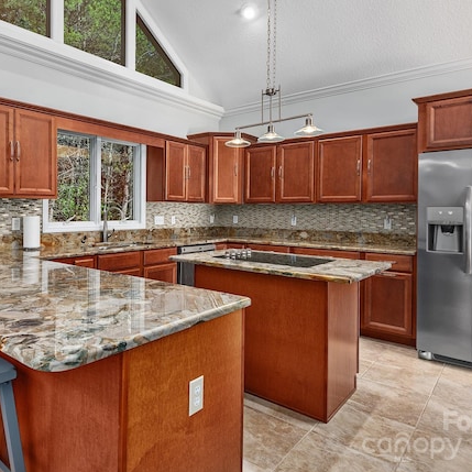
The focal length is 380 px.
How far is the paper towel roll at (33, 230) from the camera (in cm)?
357.8
